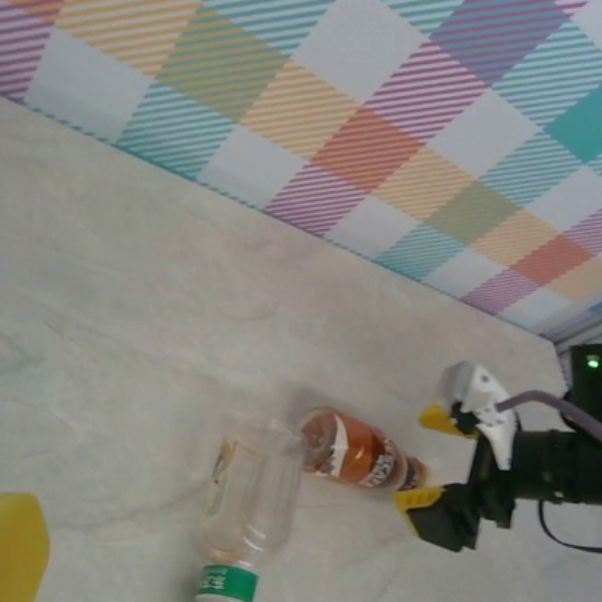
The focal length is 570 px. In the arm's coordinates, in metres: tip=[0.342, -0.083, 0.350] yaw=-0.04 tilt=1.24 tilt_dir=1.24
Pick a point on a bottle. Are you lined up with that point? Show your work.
Bottle: at (245, 524)
Going straight down, the gripper lands: below the picture
Gap right in the picture ~ 0.156 m
Gap up in the picture ~ 0.104 m
Picture right, in the arm's axes = (cos(yaw), sin(yaw)) = (cos(-0.04), sin(-0.04)) = (0.999, -0.040)
Picture up, in the arm's axes = (-sin(yaw), cos(yaw)) = (0.040, 0.999)
Move = gap right * picture right + gap up * picture up = 0.156 * (0.999, -0.040) + 0.104 * (0.040, 0.999) = (0.160, 0.098) m
Goal = tip + move = (0.342, -0.083) + (0.160, 0.098) = (0.502, 0.015) m
Distance to move = sqrt(0.160**2 + 0.098**2) = 0.188 m
Lined up (within 0.02 m)? 0.188 >= 0.02, so no
